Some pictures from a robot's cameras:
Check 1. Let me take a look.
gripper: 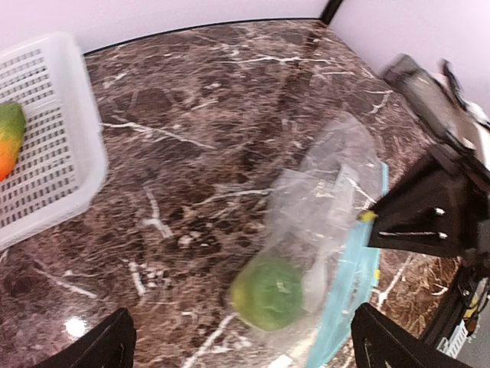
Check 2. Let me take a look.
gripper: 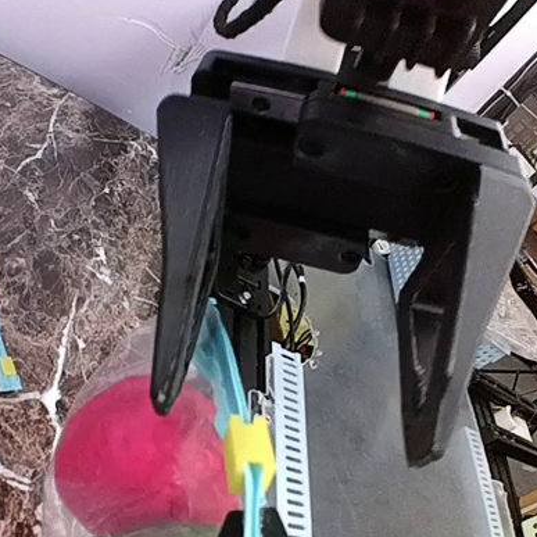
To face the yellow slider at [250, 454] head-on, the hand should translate 0.1 cm left and 1.5 cm up.
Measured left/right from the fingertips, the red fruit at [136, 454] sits 3.7 cm left.
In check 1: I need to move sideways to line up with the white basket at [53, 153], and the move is 24.9 cm left.
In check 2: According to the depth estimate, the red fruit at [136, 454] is 14.6 cm from the camera.
